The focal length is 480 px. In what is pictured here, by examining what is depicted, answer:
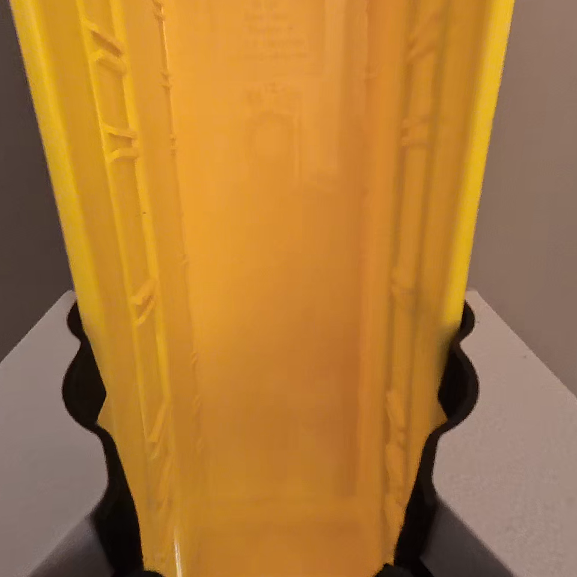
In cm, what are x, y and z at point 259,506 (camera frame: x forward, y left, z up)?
(24.3, 1.6, -11.3)

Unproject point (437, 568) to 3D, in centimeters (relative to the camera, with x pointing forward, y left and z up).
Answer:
(7.0, -2.2, -4.2)

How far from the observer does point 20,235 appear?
368 mm

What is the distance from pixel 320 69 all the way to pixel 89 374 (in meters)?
0.147

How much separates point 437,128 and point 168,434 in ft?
0.458

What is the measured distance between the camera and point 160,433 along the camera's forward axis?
171mm

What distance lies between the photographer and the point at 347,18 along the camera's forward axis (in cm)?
18.7

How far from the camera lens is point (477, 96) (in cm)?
10.9

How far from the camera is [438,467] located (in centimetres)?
7.4

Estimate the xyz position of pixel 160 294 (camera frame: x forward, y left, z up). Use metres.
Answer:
(0.174, 0.047, -0.003)

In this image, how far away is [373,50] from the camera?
0.183 metres

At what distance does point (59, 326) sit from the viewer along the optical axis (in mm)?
107

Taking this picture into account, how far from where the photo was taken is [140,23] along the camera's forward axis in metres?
0.163

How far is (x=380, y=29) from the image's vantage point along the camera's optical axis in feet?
0.576
